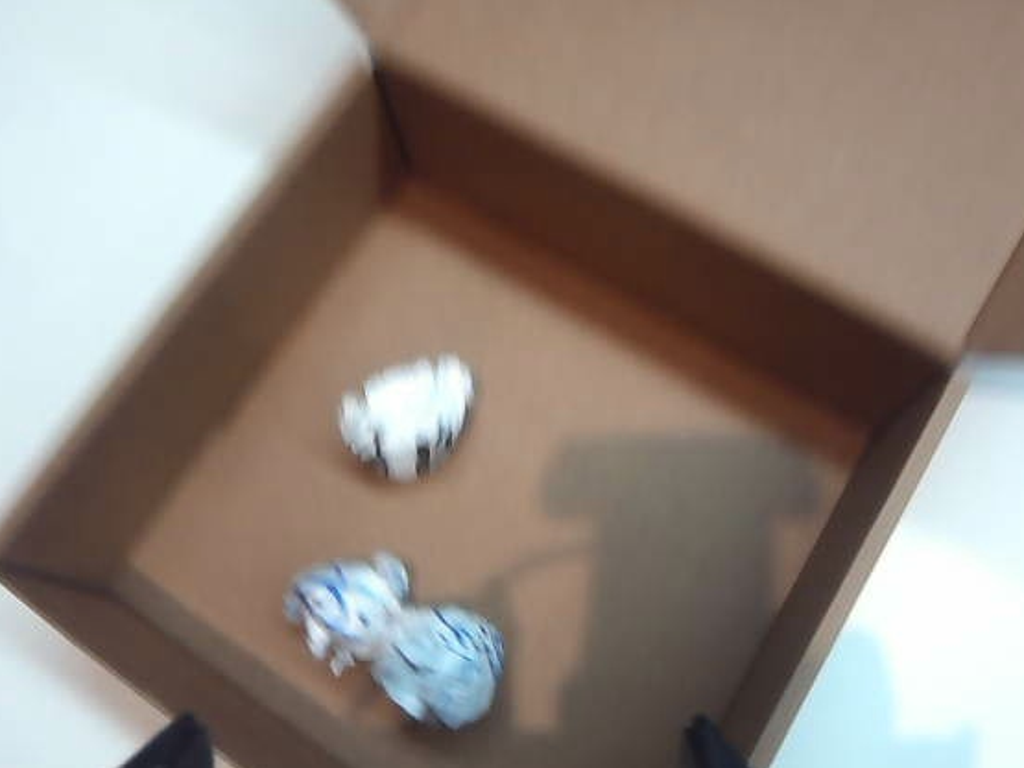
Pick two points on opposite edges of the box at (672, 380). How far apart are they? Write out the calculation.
Real span ~ 20.7 cm
Endpoints: (327, 113), (883, 544)
Span in pixels = sqrt((883 - 327)**2 + (544 - 113)**2) = 703 px
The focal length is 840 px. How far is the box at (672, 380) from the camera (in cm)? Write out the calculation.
Distance = focal length * real span / span in pixels = 840 * 20.7 / 703 = 24.7 cm
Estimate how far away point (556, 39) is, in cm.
26.3
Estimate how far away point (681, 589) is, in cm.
27.1
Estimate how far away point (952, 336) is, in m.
0.23
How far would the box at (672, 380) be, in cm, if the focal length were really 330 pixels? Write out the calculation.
Distance = focal length * real span / span in pixels = 330 * 20.7 / 703 = 9.7 cm
